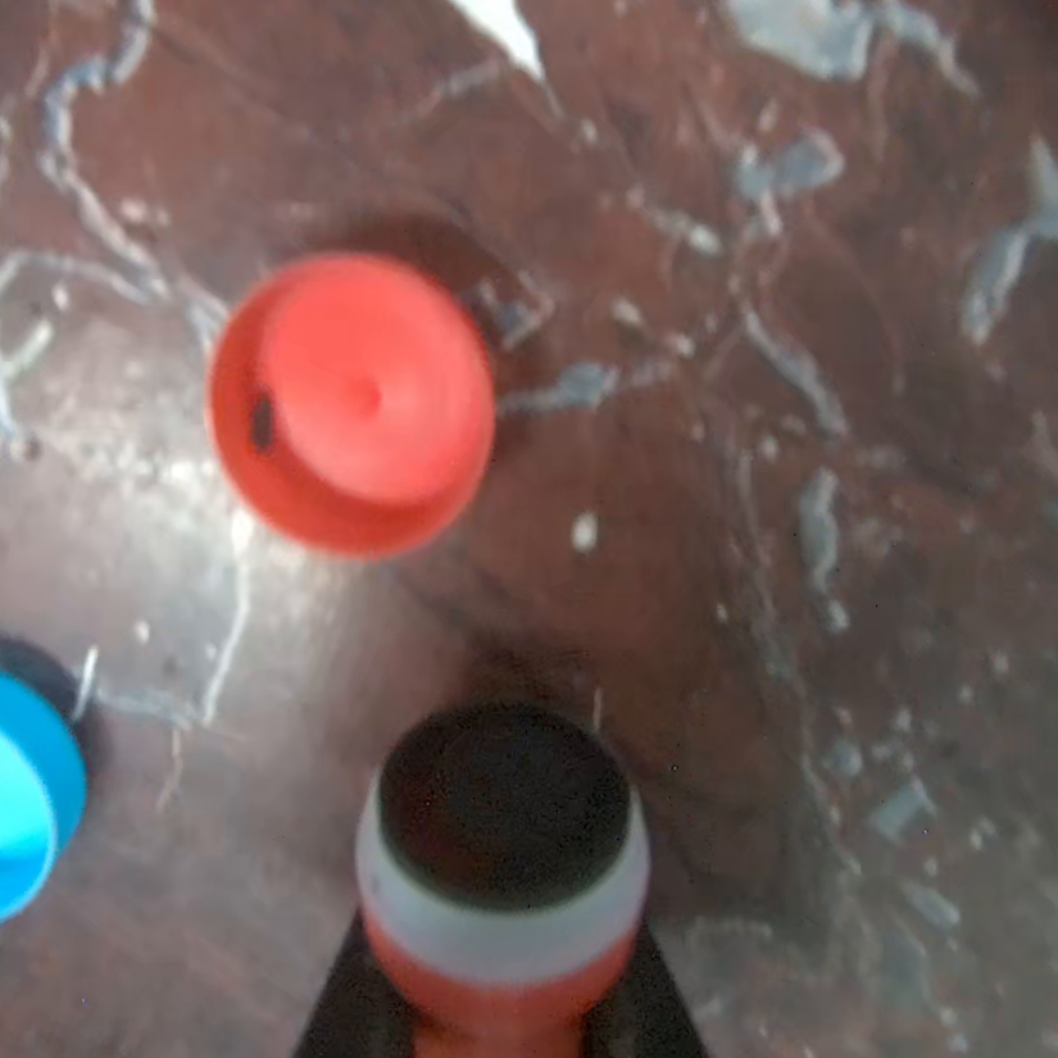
Query: What does the loose red cap measure across? A rough figure will do. Tell me briefly.
Result: Best guess: 0.03 m.
Query: How far is the red stamp from where the picture was taken? A rough figure will do. Tell me briefly.
Result: Its depth is about 0.07 m.
